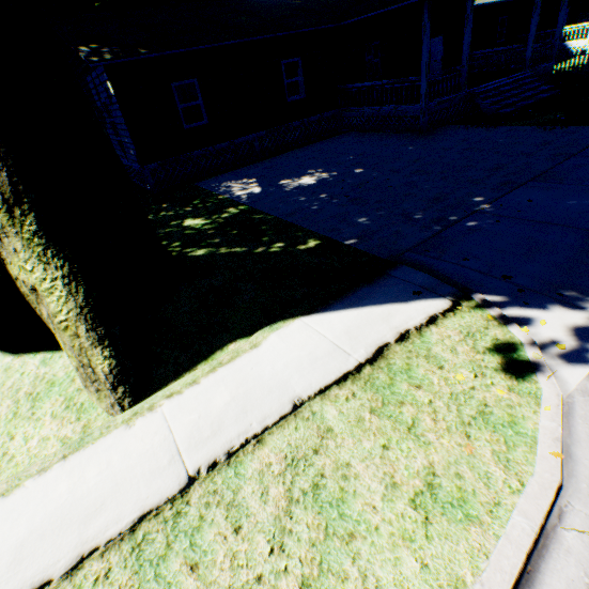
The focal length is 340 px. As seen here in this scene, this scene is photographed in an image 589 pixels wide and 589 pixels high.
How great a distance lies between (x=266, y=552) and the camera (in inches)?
109

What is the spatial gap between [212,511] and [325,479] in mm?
1037

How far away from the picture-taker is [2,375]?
5.26 metres

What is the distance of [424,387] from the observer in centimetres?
380

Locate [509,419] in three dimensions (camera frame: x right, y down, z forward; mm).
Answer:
(2018, 1166, 3373)

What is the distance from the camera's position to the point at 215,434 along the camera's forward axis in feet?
12.2

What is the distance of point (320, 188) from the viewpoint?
33.7 ft

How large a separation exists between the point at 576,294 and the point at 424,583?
412 cm

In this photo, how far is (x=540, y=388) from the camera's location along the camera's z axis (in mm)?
3590

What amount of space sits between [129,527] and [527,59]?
2223cm

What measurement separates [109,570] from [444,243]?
21.1 feet

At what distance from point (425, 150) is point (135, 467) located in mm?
12373

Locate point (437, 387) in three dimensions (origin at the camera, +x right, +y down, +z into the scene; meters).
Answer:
(1.53, 0.98, 3.78)

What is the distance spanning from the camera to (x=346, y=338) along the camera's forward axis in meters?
4.61

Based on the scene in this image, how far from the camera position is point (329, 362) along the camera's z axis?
14.1 feet

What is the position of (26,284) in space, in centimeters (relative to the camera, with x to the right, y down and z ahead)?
(-370, -14, 456)

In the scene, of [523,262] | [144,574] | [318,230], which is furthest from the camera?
[318,230]

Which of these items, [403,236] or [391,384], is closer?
[391,384]

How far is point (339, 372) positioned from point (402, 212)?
5.07 meters

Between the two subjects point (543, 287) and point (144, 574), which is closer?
point (144, 574)

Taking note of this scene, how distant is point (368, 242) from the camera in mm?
6960

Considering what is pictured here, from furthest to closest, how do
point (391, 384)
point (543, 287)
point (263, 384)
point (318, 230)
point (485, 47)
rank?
point (485, 47) → point (318, 230) → point (543, 287) → point (263, 384) → point (391, 384)

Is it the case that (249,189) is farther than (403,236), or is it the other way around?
(249,189)
